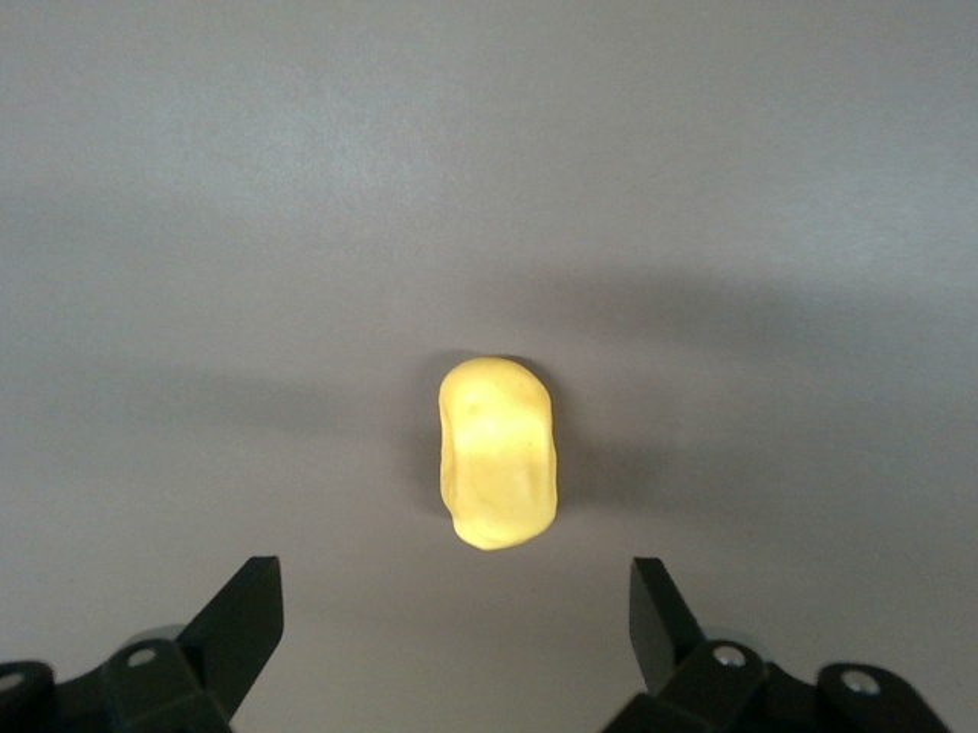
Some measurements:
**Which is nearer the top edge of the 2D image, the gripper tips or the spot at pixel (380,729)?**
The gripper tips are nearer the top of the 2D image than the spot at pixel (380,729).

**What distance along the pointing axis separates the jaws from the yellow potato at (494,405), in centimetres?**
About 10 centimetres along the axis.

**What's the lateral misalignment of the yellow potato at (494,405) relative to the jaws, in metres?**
0.01 metres to the right or so.

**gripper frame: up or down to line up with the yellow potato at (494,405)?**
It's up.

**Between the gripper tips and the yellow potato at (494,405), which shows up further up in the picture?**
The yellow potato at (494,405) is further up in the picture.

